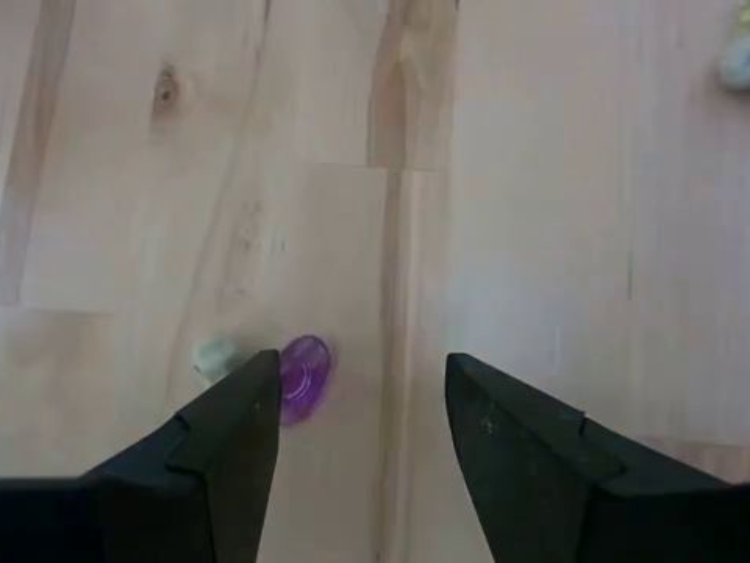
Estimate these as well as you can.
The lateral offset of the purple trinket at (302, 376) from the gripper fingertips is 1.4 centimetres left.
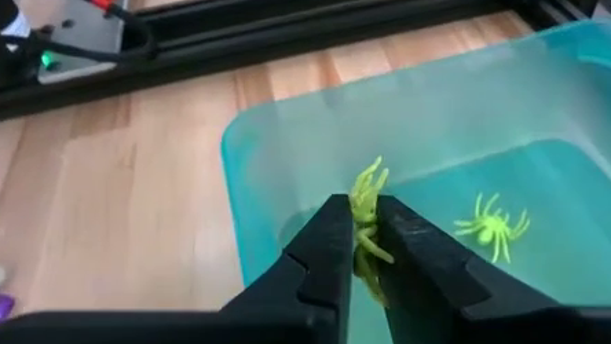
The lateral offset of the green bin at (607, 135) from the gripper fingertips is 12.9 centimetres right.
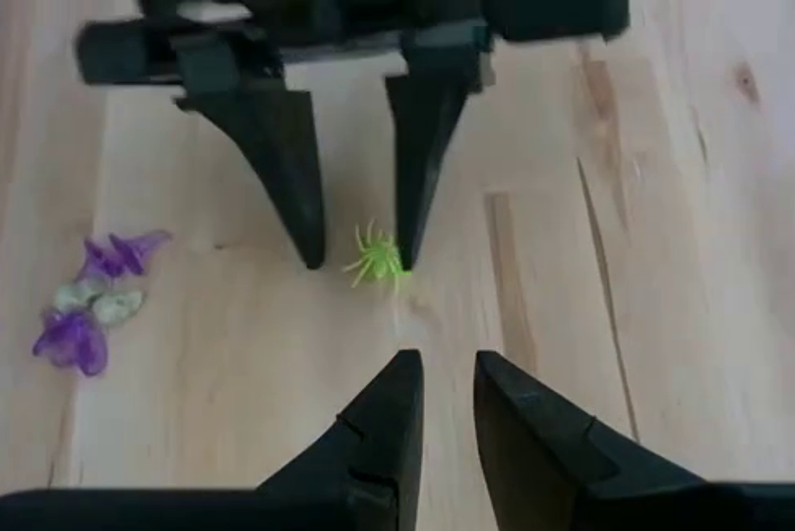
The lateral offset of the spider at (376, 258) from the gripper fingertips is 2.4 centimetres left.
